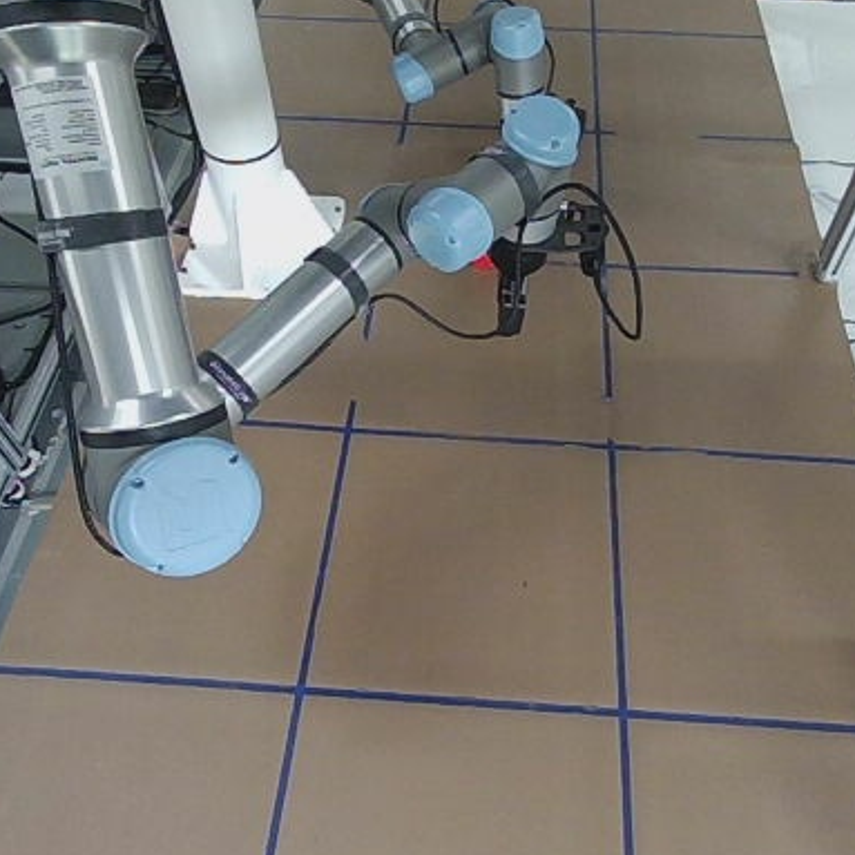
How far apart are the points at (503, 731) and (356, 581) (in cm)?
27.9
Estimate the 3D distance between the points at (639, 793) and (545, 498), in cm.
41.3
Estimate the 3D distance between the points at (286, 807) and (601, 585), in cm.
48.2
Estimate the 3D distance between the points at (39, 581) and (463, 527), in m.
0.58
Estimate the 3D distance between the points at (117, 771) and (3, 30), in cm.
78.8
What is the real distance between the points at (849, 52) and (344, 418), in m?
1.72
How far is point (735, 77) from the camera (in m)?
1.82
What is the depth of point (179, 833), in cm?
93.2
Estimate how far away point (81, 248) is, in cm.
59.7
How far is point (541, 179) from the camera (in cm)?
80.9
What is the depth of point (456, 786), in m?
0.96
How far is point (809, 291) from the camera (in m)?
1.43
